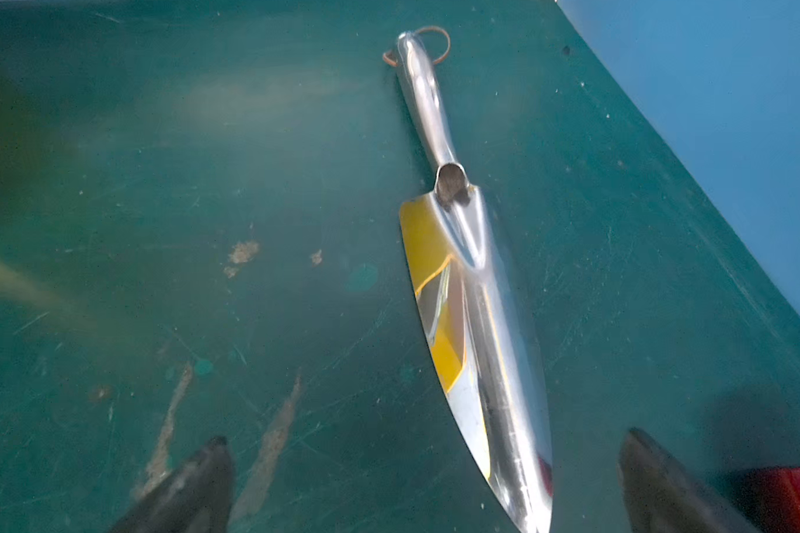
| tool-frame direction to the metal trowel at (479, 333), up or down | Down |
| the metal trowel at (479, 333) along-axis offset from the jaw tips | 9 cm |
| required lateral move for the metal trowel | Right |
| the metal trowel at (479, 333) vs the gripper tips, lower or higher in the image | Higher |
